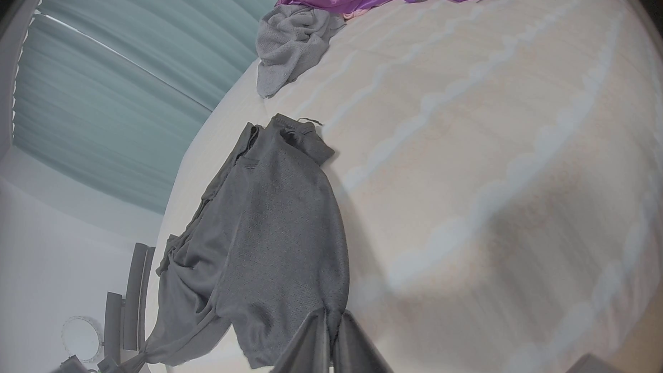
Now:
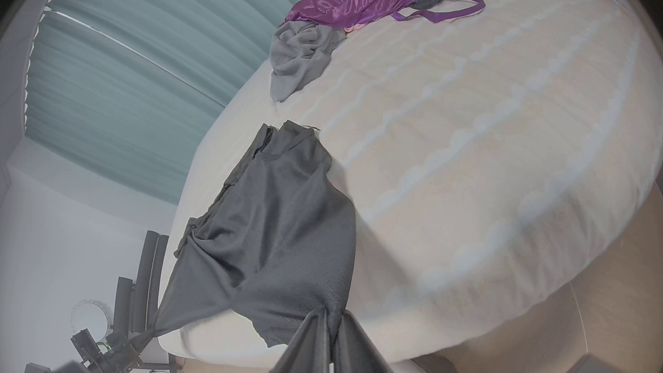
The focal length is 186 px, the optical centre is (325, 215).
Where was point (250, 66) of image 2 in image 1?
[240, 69]
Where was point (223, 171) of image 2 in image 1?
[204, 181]
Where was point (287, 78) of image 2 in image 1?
[277, 67]
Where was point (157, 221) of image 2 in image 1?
[144, 232]
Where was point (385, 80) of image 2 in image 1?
[410, 59]
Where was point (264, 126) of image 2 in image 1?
[249, 125]
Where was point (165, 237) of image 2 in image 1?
[152, 249]
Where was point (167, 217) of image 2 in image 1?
[154, 227]
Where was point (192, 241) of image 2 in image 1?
[172, 264]
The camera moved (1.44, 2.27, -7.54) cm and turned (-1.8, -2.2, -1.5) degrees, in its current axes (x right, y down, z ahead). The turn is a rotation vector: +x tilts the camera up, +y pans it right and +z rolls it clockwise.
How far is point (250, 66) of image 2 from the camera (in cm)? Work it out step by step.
Match in image 1: (240, 69)
Lens distortion: too large to triangulate
Depth by eye ~ 117.8 cm
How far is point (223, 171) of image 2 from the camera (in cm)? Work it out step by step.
Match in image 1: (204, 181)
Lens distortion: too large to triangulate
Depth by eye ~ 48.8 cm
